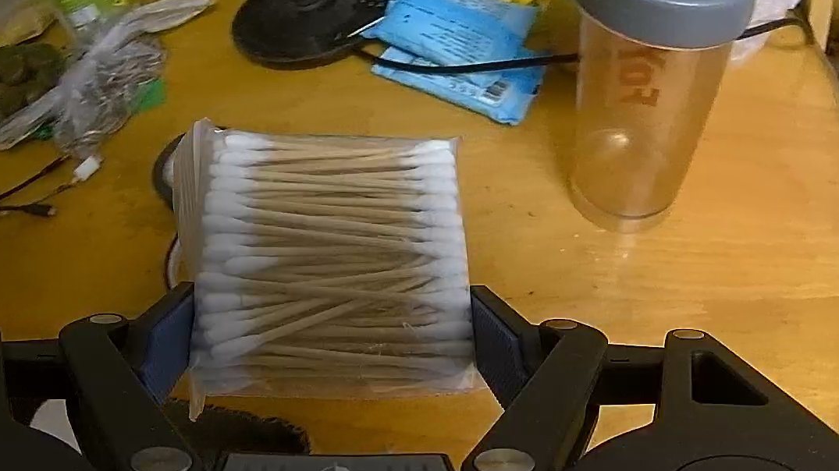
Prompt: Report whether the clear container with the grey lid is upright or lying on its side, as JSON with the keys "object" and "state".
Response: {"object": "clear container with grey lid", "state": "upright"}

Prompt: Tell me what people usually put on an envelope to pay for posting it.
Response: A postage stamp

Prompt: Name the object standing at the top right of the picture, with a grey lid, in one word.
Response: Bottle

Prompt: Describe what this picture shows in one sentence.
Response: A black two-fingered gripper holds a clear plastic bag of cotton swabs above a wooden table with a lidded clear container, blue packets, cables and other clutter on it.

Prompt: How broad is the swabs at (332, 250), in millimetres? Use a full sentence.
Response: The swabs at (332, 250) has a width of 63 mm.

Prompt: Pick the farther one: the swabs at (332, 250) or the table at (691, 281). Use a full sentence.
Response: Between the table at (691, 281) and the swabs at (332, 250), the one that lies farther from the camera is the table.

